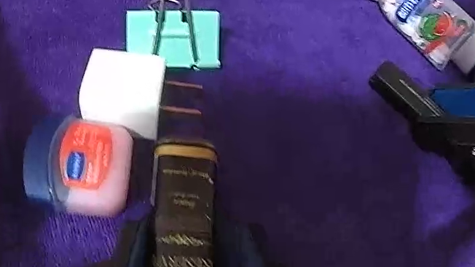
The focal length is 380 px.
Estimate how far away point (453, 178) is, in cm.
15.7
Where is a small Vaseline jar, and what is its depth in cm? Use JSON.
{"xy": [82, 170], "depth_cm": 11.7}
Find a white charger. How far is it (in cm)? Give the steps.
Pixel: (122, 92)
Endpoints: (80, 86), (161, 98)
Span in the image = √((161 - 80)² + (98 - 86)²) = 82 px
Physical span ≈ 2.9 cm
Distance = focal length × physical span / span in the image = 380 × 2.9 / 82 = 13.4 cm
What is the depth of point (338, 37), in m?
0.20
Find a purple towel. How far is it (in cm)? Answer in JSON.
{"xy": [290, 7], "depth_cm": 20.5}
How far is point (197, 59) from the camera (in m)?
0.17
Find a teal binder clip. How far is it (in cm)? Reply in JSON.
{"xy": [174, 31], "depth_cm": 16.0}
